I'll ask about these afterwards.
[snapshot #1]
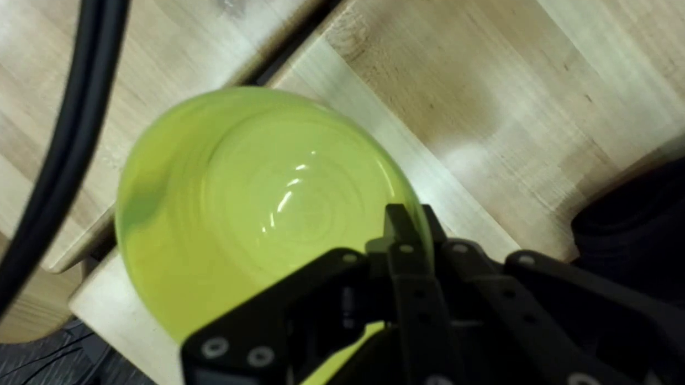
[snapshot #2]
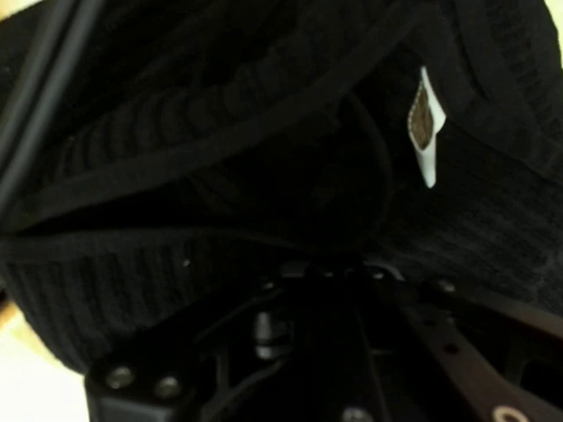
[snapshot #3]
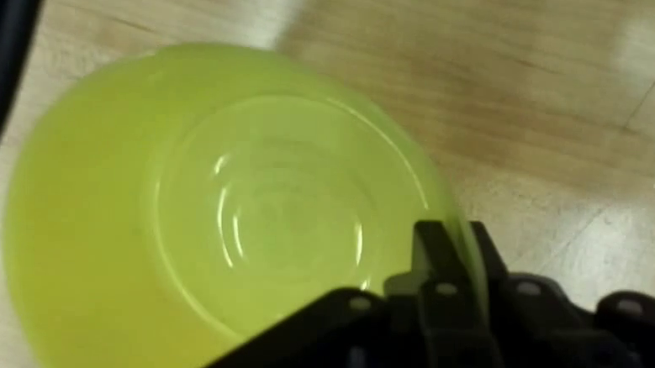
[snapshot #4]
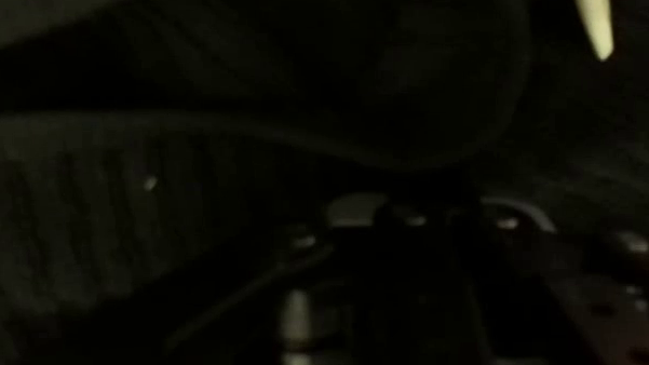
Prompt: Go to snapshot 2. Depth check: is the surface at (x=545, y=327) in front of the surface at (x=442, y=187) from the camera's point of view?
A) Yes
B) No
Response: A

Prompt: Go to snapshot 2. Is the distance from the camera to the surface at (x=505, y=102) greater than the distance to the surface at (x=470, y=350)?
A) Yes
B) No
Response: A

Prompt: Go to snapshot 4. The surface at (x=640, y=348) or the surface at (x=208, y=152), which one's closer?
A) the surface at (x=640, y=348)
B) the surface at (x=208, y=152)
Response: A

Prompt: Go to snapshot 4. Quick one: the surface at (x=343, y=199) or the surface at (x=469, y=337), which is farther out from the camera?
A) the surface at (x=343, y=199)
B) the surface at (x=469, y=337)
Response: A

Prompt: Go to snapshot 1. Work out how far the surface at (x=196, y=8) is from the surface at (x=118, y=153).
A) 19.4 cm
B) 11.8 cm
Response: B

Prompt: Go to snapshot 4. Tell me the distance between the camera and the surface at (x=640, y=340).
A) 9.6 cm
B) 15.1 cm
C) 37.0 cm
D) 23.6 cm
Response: A

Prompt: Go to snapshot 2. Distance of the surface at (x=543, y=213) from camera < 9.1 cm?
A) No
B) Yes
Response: A

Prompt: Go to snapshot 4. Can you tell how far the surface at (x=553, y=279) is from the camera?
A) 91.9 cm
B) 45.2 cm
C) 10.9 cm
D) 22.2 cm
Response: C

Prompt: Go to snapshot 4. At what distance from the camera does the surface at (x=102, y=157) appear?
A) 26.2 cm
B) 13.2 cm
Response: B

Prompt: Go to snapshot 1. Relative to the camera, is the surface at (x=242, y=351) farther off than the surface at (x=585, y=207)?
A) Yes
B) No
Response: B

